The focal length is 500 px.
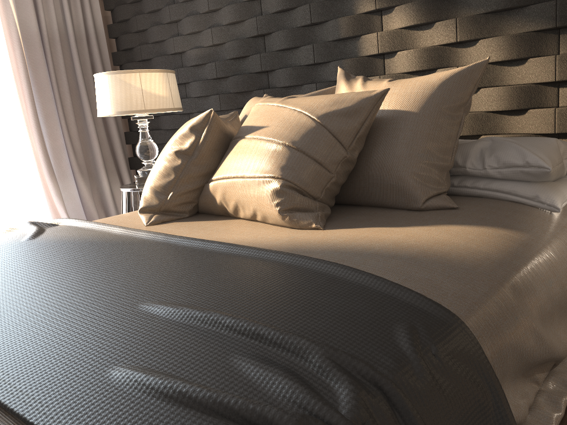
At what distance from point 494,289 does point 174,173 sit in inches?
45.5

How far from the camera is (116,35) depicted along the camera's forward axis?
153 inches

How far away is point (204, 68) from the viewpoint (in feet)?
10.8

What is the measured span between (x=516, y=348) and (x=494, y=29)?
1487 mm

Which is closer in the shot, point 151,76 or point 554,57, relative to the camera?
point 554,57

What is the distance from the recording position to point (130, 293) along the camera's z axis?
1044 millimetres

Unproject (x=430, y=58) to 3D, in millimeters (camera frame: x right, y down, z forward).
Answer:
(653, -687, 2182)

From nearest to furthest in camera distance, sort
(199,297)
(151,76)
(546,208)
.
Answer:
1. (199,297)
2. (546,208)
3. (151,76)

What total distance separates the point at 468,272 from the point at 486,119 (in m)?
1.21

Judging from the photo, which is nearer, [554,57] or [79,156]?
[554,57]

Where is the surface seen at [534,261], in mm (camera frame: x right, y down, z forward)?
(625, 123, 1201)

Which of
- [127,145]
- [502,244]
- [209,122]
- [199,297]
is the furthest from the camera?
[127,145]

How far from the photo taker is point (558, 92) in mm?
1875

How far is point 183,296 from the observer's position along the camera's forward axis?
988 mm

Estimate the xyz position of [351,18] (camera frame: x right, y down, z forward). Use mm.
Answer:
(331, -944, 2418)

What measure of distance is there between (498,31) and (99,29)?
10.1 ft

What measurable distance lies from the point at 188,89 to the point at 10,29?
1.17m

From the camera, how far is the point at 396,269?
109 cm

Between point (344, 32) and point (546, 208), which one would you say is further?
point (344, 32)

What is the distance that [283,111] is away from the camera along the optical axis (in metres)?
1.65

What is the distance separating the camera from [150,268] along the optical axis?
1.19 metres

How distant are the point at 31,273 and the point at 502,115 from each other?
1790mm

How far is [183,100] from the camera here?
3.47 metres
